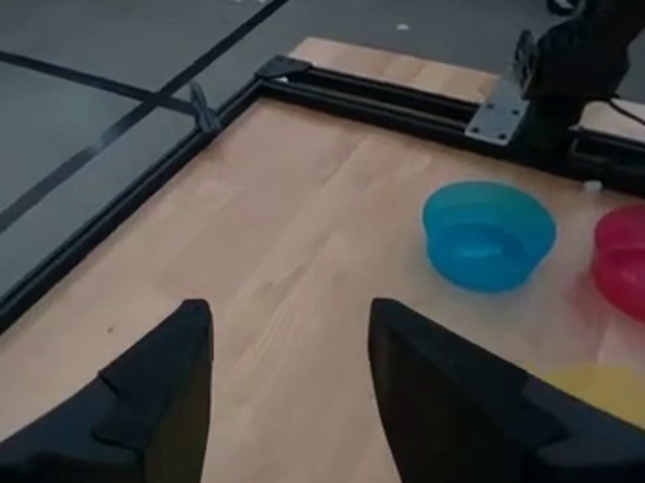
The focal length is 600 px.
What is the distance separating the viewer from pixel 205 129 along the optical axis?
0.75 meters

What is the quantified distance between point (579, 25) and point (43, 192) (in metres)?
1.70

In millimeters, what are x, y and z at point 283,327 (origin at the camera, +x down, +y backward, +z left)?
(79, -555, 38)

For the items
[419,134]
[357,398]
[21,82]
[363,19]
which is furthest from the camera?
[363,19]

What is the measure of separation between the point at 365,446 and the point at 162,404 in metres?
0.43

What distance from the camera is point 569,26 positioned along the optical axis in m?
0.58

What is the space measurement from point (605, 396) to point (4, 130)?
2170mm

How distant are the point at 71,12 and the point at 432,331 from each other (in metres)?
3.18

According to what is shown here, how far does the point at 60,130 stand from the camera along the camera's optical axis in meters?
2.08

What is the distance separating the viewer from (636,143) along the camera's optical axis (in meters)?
0.72

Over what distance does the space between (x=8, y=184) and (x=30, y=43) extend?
41.49 inches

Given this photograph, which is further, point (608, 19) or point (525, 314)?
point (525, 314)

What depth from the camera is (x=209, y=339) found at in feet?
0.30

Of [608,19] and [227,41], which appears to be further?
[227,41]

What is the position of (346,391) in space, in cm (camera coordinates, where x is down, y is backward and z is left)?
(12.3, -50.9, -1.8)

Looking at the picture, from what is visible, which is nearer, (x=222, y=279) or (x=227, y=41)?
(x=222, y=279)

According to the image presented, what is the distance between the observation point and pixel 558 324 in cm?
56.3

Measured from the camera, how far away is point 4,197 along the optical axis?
5.959 ft

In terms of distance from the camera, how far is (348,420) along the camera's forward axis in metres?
0.49

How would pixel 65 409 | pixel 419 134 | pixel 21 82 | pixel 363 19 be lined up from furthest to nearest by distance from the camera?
pixel 363 19 → pixel 21 82 → pixel 419 134 → pixel 65 409

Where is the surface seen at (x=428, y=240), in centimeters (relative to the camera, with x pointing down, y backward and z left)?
(-0.1, -60.3, -10.0)

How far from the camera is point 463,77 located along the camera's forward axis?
2.795ft

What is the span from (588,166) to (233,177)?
0.39m
